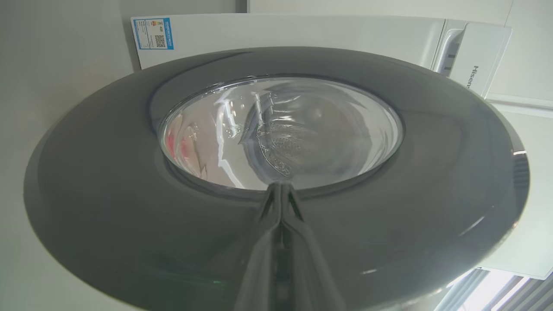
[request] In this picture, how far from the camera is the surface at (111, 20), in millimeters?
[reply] It's 461 millimeters away.
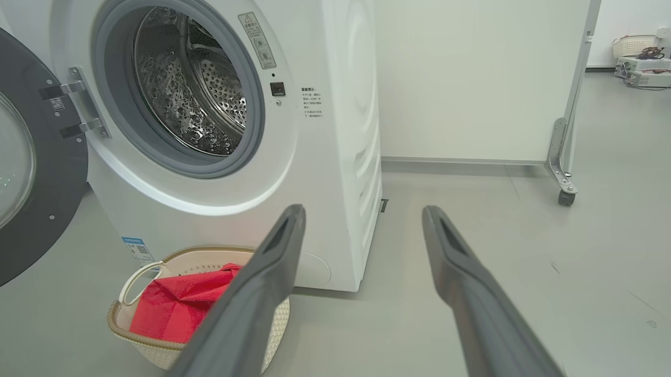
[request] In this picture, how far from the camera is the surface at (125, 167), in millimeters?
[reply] It's 658 millimeters away.
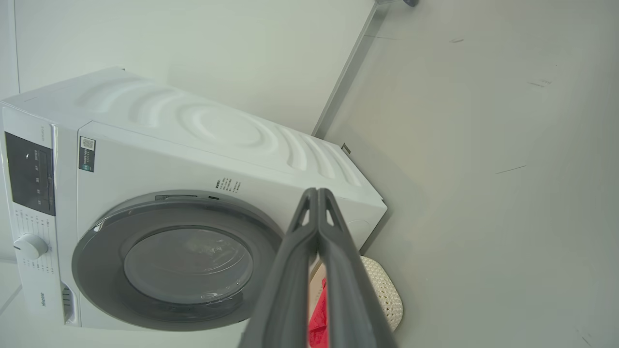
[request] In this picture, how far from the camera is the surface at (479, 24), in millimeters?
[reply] It's 551 millimeters away.
